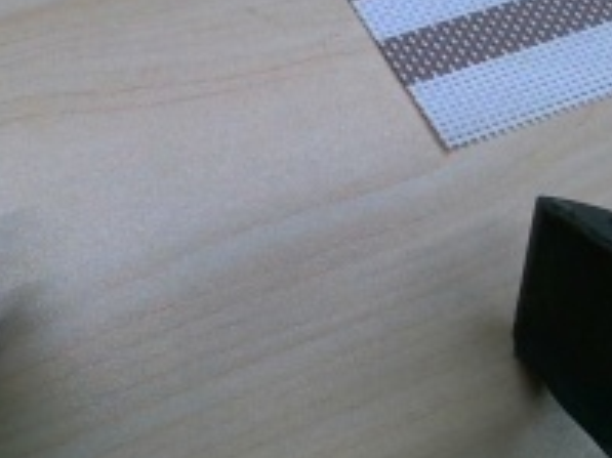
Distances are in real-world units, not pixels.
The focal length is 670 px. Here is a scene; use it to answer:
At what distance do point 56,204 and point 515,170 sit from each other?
0.262 ft

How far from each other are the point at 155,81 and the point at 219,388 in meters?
0.058

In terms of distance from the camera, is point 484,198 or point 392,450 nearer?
point 392,450

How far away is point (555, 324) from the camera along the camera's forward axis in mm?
87

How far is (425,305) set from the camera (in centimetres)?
11.0

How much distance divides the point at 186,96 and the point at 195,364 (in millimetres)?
50

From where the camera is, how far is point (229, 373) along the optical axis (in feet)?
0.331

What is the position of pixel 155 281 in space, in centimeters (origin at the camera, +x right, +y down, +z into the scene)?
(-2.4, 0.8, 10.5)

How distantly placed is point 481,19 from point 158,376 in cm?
9.3

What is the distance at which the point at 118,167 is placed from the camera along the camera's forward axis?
11.3 cm

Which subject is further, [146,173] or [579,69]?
[579,69]

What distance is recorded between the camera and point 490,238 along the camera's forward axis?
117 millimetres

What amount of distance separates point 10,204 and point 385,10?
82mm

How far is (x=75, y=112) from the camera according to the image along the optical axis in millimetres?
116

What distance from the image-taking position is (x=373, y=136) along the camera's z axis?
0.123 m

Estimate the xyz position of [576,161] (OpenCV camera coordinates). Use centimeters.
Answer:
(4.7, -1.2, 12.6)

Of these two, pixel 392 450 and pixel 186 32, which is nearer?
pixel 392 450

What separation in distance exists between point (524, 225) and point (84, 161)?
2.99 inches

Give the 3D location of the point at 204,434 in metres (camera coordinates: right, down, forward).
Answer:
(-0.015, 0.030, 0.097)

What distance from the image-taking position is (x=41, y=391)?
9.5 cm

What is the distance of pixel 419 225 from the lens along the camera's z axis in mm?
116
